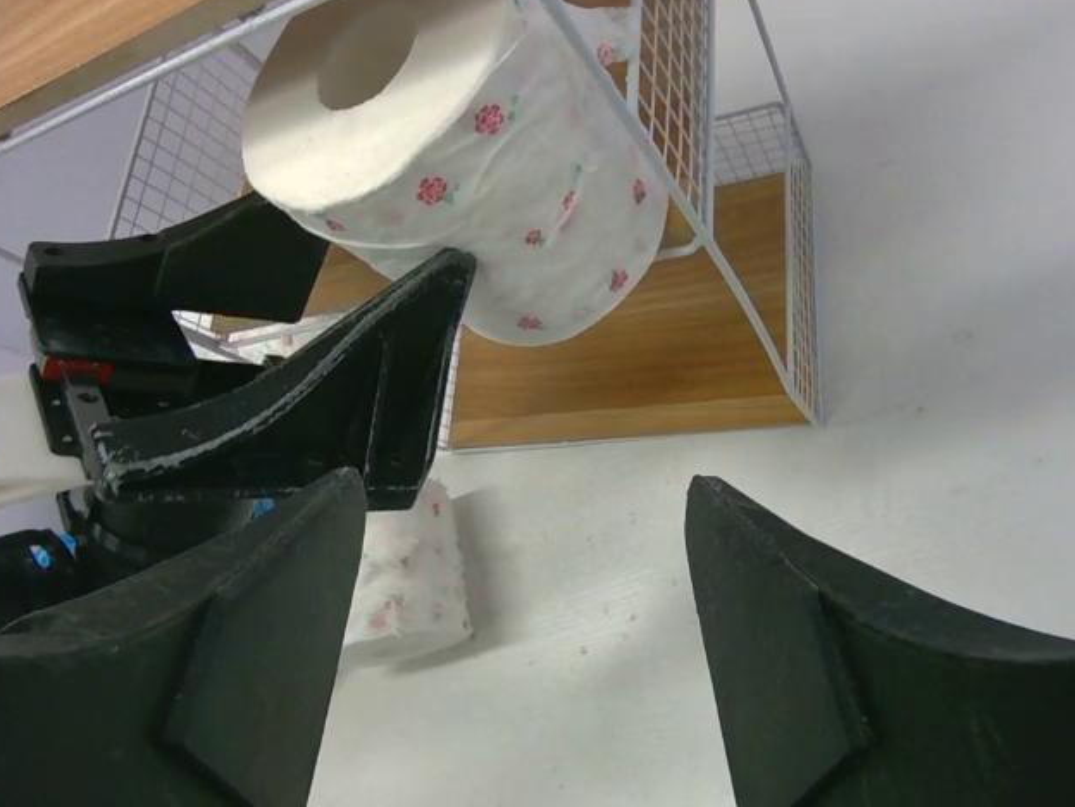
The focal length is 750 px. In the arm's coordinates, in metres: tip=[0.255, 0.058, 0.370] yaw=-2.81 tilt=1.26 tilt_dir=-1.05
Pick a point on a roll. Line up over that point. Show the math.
Roll: pixel (438, 138)
Going straight down, the gripper lands at: (840, 598)
Offset right in the picture ≈ -0.030 m
Offset up in the picture ≈ 0.098 m
Picture right, in the arm's axes = (cos(yaw), sin(yaw)) = (cos(-2.81), sin(-2.81)) = (-0.946, -0.326)
Picture up, in the arm's axes = (-sin(yaw), cos(yaw)) = (0.326, -0.946)
Move = offset right × picture right + offset up × picture up = -0.030 × (-0.946, -0.326) + 0.098 × (0.326, -0.946) = (0.060, -0.083) m
New position = tip + move = (0.255, 0.058) + (0.060, -0.083) = (0.315, -0.025) m
Distance to move = √(0.060² + (-0.083)²) = 0.102 m
Lined up before moving (within 0.02 m)? 0.102 ≥ 0.02, so no
